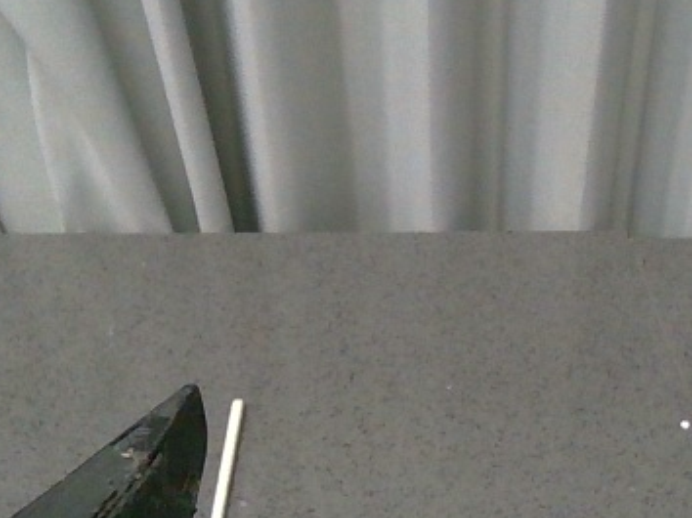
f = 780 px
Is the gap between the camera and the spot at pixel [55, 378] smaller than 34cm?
No.

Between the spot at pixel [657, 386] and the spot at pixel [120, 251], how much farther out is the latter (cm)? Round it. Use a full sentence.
Measured from the camera, the spot at pixel [120, 251] sits behind the spot at pixel [657, 386] by 20cm.

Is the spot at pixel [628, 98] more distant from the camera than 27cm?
Yes.

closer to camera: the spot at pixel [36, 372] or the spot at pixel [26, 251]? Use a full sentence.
In this photo, of the spot at pixel [36, 372] and the spot at pixel [26, 251], the one closer to the camera is the spot at pixel [36, 372].

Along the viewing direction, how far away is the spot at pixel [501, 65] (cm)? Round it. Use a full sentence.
From the lens, the spot at pixel [501, 65] is about 66cm away.

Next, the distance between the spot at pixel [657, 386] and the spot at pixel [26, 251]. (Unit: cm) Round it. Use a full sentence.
The distance separating the spot at pixel [657, 386] and the spot at pixel [26, 251] is roughly 53cm.

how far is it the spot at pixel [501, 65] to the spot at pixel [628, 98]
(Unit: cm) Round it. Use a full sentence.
The direct distance between the spot at pixel [501, 65] and the spot at pixel [628, 98] works out to 11cm.

